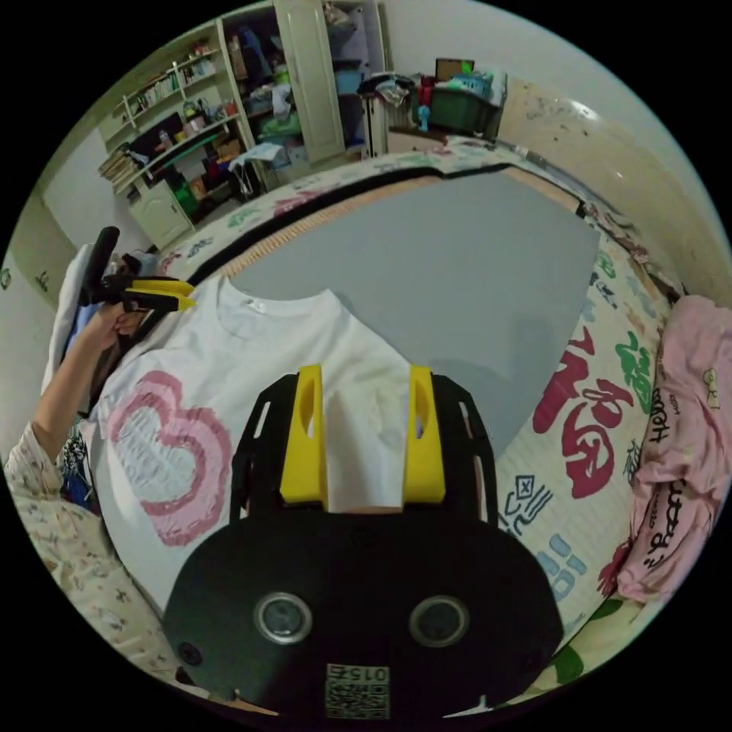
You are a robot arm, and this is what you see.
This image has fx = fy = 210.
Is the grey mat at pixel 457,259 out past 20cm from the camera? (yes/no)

yes

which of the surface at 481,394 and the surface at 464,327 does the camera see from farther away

the surface at 464,327

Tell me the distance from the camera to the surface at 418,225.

48.4cm

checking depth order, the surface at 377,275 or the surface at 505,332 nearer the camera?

the surface at 505,332

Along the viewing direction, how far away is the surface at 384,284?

39.4cm

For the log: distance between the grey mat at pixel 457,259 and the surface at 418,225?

16.4cm

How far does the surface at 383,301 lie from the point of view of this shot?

37.4cm

